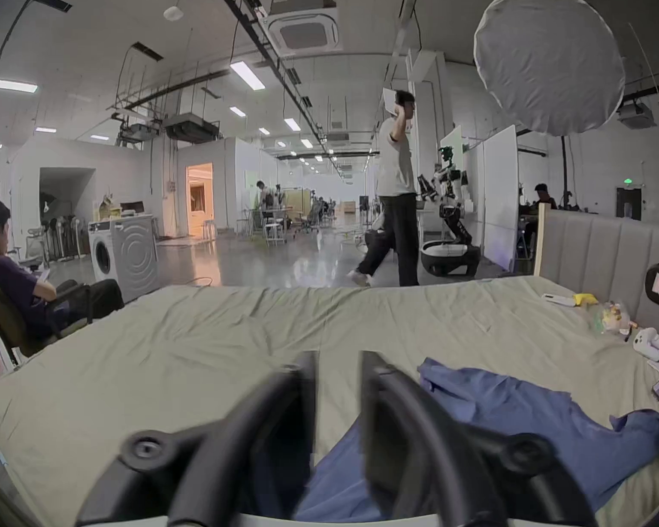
Question: If you measured straight from the spot at [282, 355] to the spot at [148, 176] with a ruler, what would you get?
[A] 54 feet [B] 26 feet
Answer: B

Question: distance from the spot at [433, 359] to the spot at [126, 230]?
[A] 4 feet [B] 36 feet [C] 18 feet [D] 9 feet
Answer: D

Question: What depth would a depth sensor at the camera report for the spot at [126, 230]?
[A] 4 feet [B] 6 feet
Answer: B

Question: please estimate depth for the spot at [148, 176]
[A] 19 feet [B] 38 feet [C] 9 feet [D] 77 feet
Answer: A

